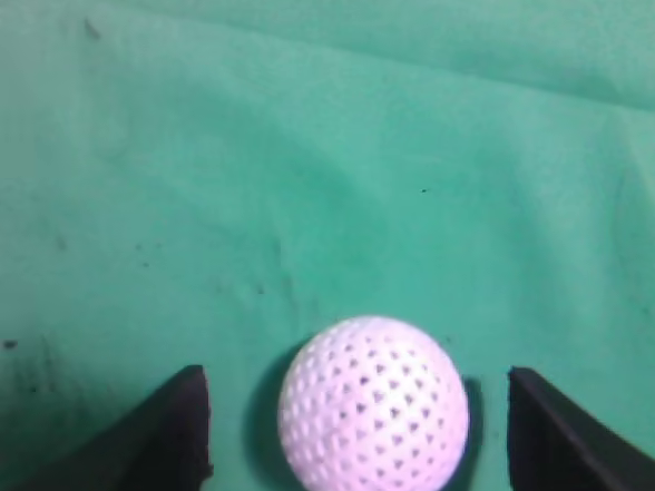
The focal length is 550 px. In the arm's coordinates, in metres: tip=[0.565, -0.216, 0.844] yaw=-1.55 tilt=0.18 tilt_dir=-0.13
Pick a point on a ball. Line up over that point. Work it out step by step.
Ball: at (374, 415)
Spot straight below the gripper: (353, 361)
Error right in the image ≈ 0.003 m
Error up in the image ≈ -0.003 m
Image right, in the arm's axes = (cos(yaw), sin(yaw)) = (cos(-1.55), sin(-1.55)) = (0.021, -1.000)
Image up, in the arm's axes = (-sin(yaw), cos(yaw)) = (1.000, 0.021)
Move = error right · image right + error up · image up = 0.003 · (0.021, -1.000) + (-0.003) · (1.000, 0.021) = (-0.003, -0.003) m
Goal = tip + move = (0.565, -0.216) + (-0.003, -0.003) = (0.562, -0.219) m
Length of the move = √((-0.003)² + (-0.003)²) = 0.004 m
Lined up already (within 0.02 m)? 0.004 < 0.02, so yes
